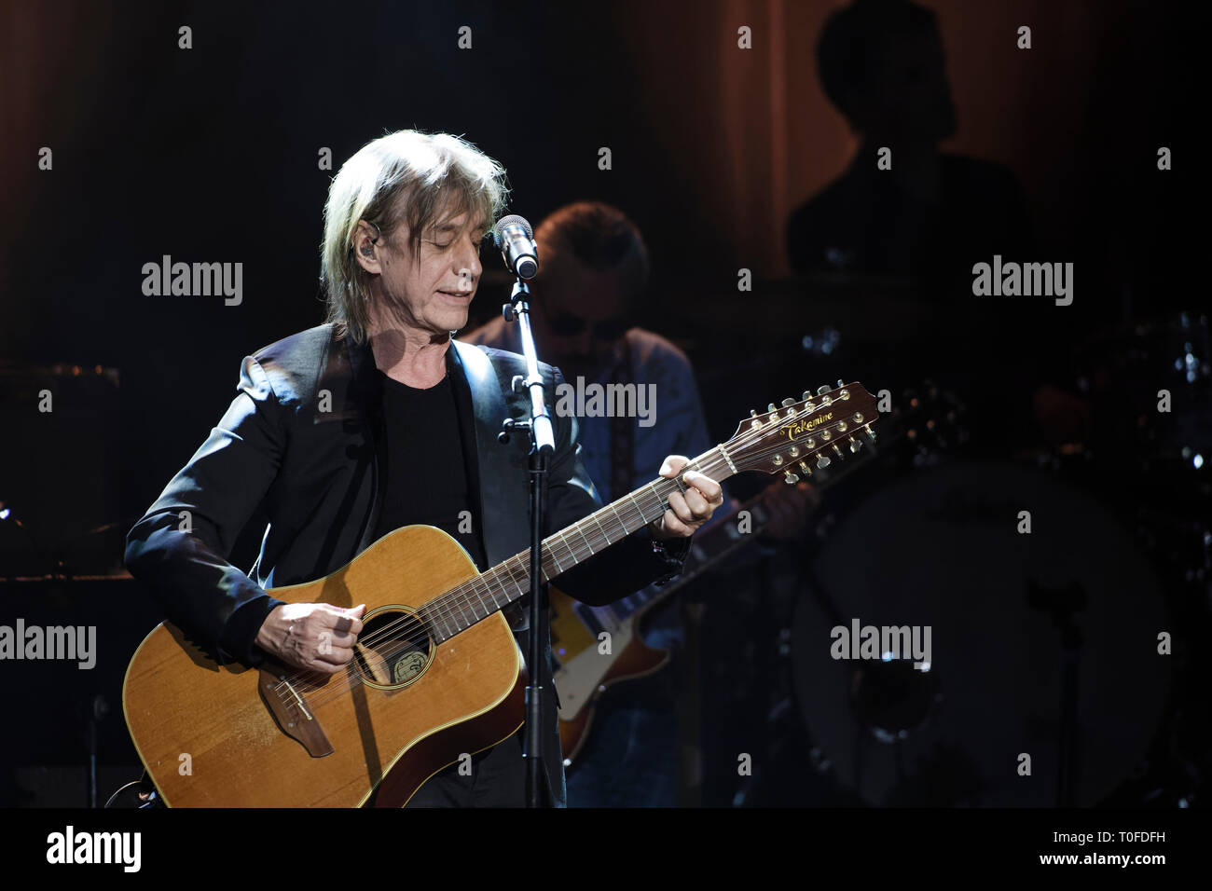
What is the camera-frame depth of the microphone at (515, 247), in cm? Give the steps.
Edges: (509, 214), (525, 279)
Actual size parallel to the image plane ≈ 13.3 cm
Size in the image = √((525 − 509)² + (279 − 214)²) = 67 px
Focal length ≈ 1180 px
Distance from the camera = focal length × actual size / size in the image = 1180 × 13.3 / 67 = 234.2 cm
